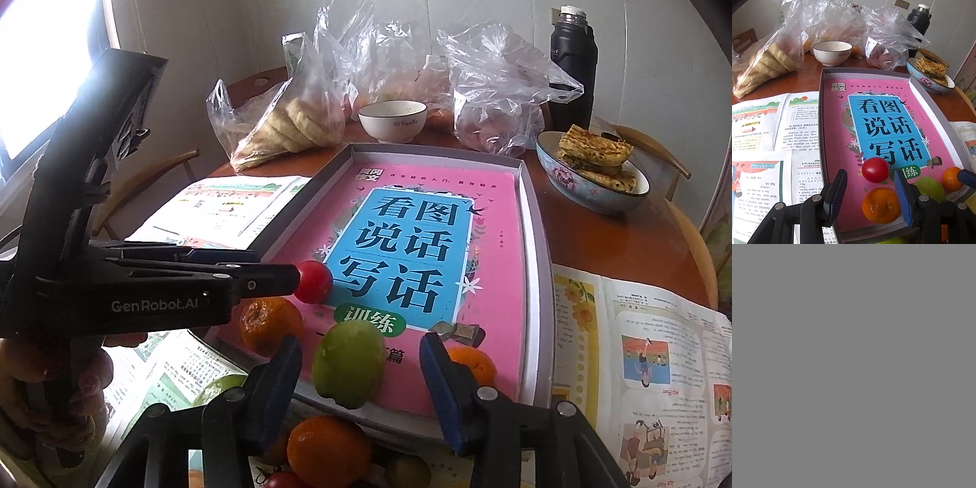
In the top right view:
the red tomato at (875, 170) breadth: 3 cm
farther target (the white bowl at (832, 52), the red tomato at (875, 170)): the white bowl
